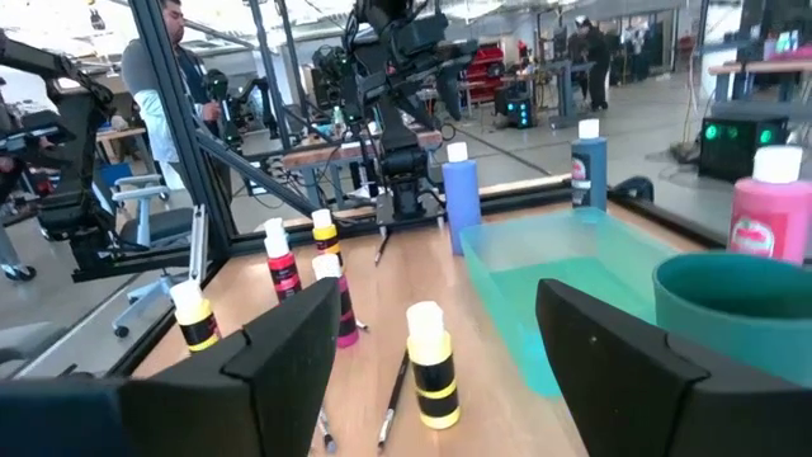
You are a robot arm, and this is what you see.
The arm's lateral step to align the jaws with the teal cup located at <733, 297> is 209 mm right.
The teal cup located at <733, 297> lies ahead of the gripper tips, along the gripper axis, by 143 mm.
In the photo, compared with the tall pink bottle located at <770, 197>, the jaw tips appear lower.
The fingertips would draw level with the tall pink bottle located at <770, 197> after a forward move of 215 mm.
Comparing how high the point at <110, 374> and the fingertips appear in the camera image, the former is lower.
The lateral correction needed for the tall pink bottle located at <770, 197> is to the right.
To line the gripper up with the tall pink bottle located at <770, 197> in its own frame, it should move 278 mm right and 37 mm down.
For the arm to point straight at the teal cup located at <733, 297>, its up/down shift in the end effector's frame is 85 mm down.
